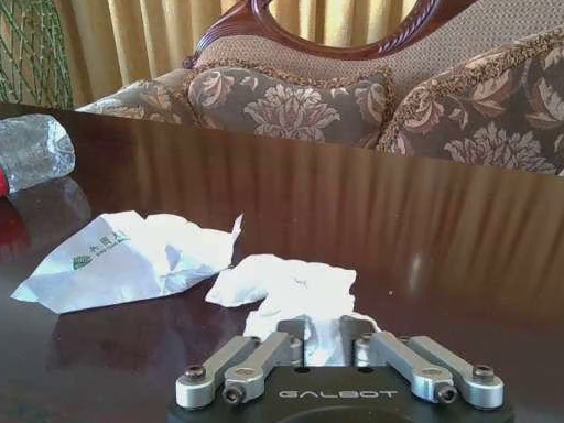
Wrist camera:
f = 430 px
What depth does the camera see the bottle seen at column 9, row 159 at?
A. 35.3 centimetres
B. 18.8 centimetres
A.
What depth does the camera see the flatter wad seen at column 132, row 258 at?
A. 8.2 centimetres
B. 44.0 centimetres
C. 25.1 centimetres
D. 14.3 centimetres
C.
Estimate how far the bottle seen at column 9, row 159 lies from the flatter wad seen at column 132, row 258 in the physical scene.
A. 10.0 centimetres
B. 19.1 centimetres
B.
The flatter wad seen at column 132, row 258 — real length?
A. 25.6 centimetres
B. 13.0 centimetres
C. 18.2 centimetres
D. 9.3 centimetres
B.
